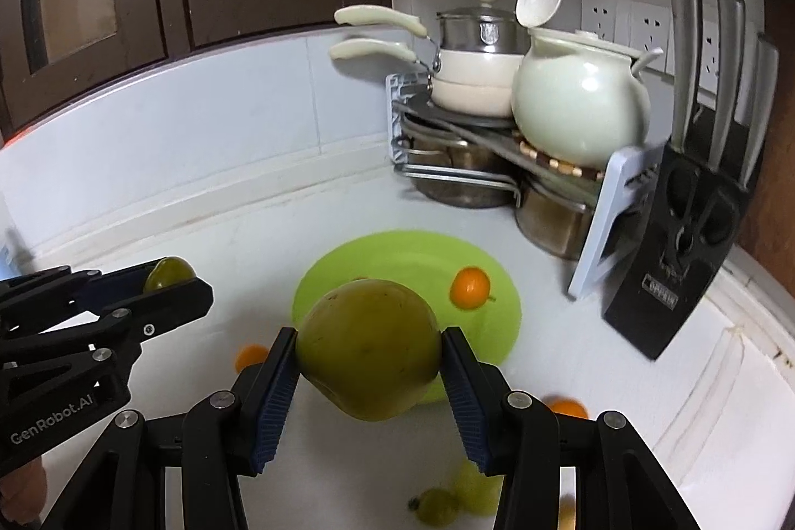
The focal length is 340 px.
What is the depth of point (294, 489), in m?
0.20
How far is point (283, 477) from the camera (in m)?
0.20
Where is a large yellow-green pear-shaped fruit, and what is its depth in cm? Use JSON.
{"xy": [369, 347], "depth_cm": 9.5}
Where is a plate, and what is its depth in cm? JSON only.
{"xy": [425, 262], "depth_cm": 37.9}
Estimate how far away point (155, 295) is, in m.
0.12
